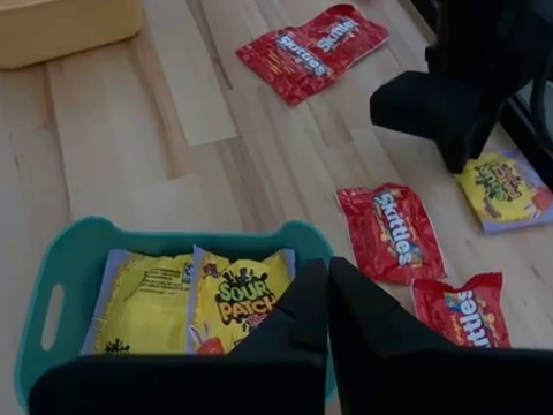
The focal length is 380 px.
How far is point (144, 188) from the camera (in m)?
0.281
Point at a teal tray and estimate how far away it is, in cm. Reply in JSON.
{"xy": [72, 270], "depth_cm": 20.9}
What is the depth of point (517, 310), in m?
0.277
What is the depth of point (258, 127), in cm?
32.0
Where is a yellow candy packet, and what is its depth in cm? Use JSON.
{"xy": [237, 288], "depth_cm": 21.7}
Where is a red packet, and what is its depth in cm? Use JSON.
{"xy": [388, 223], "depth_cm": 27.9}
